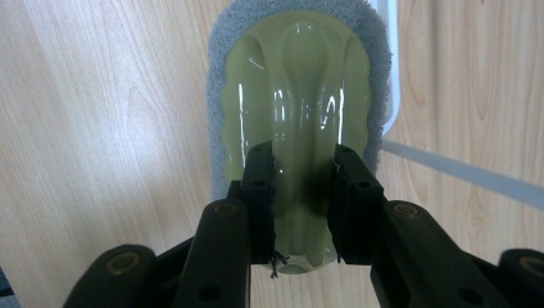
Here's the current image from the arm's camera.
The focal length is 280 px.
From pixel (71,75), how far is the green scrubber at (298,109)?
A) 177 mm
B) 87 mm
A) 177 mm
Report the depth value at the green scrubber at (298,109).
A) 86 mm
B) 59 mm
A) 86 mm
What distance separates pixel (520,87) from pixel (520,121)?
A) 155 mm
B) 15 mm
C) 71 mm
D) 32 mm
D) 32 mm
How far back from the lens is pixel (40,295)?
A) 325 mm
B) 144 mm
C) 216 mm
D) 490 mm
C) 216 mm
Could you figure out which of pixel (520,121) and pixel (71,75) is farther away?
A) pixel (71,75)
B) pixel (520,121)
B) pixel (520,121)
